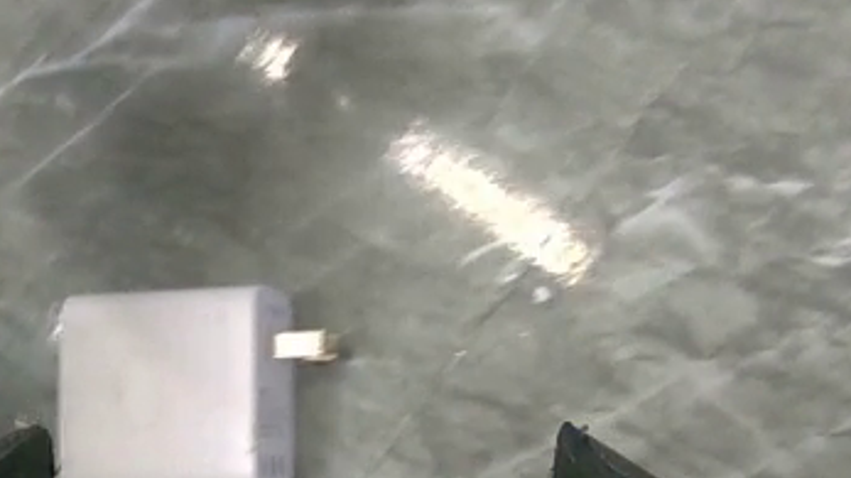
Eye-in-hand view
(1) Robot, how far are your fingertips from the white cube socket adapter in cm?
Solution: 10.2
